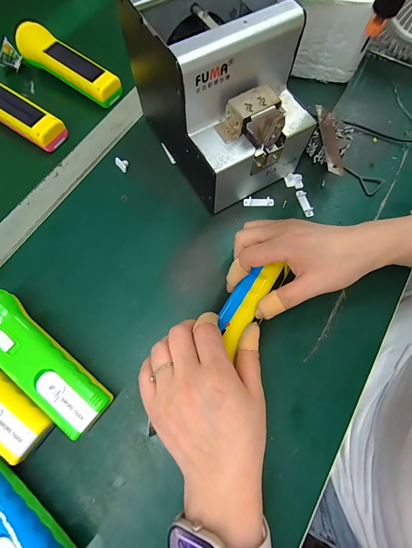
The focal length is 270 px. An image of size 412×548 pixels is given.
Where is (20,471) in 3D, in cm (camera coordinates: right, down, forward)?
(-16.3, 17.3, 23.8)

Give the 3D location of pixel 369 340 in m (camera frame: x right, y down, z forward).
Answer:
(0.172, 0.070, 0.284)

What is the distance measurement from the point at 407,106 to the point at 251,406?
459mm

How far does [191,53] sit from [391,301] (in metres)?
0.30

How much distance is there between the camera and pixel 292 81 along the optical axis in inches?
15.72

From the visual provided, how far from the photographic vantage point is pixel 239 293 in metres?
0.26

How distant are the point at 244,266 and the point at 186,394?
12.0cm

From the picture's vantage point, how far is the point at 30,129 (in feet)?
1.09

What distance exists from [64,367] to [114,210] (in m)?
0.18

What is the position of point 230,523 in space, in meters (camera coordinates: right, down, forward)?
(0.015, 0.158, 0.173)

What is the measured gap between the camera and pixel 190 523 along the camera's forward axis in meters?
0.18

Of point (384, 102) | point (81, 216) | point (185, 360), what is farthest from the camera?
point (384, 102)

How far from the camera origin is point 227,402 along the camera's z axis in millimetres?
189

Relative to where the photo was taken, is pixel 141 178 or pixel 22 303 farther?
pixel 141 178

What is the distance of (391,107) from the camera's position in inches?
14.88

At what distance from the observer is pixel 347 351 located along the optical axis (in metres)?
0.28

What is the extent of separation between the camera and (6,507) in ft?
0.68

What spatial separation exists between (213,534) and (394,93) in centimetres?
54.8

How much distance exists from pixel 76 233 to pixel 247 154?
0.694ft

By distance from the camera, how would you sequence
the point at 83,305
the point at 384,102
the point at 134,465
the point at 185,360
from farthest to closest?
1. the point at 384,102
2. the point at 83,305
3. the point at 134,465
4. the point at 185,360

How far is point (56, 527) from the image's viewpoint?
224 mm

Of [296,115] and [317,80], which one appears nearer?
[296,115]

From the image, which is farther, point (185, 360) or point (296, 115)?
point (296, 115)
